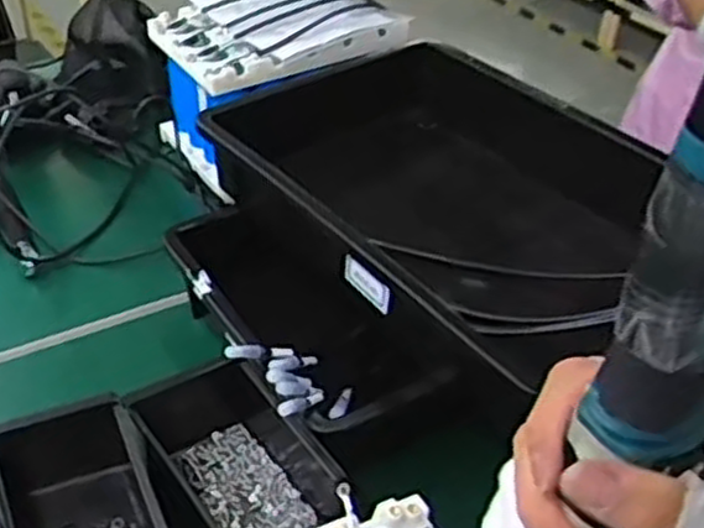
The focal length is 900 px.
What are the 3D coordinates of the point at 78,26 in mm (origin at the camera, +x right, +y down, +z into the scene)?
(-356, -311, 1142)

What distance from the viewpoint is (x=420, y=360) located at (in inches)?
27.64

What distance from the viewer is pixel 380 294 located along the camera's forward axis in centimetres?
69.9

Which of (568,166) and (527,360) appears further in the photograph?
(568,166)

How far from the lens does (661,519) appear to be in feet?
1.017

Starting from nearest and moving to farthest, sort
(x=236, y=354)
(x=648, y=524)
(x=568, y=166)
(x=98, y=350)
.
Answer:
(x=648, y=524)
(x=236, y=354)
(x=98, y=350)
(x=568, y=166)

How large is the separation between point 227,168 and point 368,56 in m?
0.262

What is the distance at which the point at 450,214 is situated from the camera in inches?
38.86

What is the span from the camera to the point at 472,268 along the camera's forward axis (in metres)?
0.783

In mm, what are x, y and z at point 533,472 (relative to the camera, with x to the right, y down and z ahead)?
(67, 79, 349)

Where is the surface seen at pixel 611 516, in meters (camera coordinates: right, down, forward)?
(0.085, 0.085, 0.313)

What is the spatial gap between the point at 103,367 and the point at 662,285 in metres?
0.584

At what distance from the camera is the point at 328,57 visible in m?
0.972

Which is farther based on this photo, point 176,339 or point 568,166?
point 568,166

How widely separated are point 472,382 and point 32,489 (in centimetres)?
34.7

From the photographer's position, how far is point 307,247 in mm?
757

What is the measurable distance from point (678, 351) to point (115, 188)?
2.911 feet

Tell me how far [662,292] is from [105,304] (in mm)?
638

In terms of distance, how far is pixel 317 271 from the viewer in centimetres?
75.9

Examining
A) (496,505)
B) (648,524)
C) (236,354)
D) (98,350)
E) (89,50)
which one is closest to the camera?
(648,524)

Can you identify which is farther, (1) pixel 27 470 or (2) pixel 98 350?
(2) pixel 98 350

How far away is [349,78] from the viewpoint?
98.1 cm

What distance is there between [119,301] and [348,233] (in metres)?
0.271
